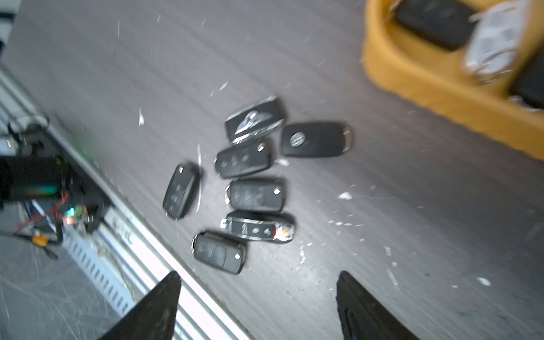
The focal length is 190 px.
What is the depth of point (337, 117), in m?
0.201
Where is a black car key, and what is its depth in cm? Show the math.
Position in the image: (221, 253)
Edges: (191, 243), (244, 260)
Apparent size = √((244 − 191)² + (260 − 243)²) = 56 px
Physical size ≈ 7.0 cm
Depth = focal length × physical size ÷ apparent size = 190 × 7.0 ÷ 56 = 23.8 cm
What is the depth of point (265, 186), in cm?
20.6
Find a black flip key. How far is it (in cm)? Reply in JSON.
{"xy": [242, 159], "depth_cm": 21.3}
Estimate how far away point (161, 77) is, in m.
0.260
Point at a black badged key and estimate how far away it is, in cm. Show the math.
Position in the image: (184, 182)
Edges: (170, 217), (191, 164)
Apparent size = √((191 − 170)² + (217 − 164)²) = 57 px
Physical size ≈ 6.8 cm
Depth = focal length × physical size ÷ apparent size = 190 × 6.8 ÷ 57 = 22.7 cm
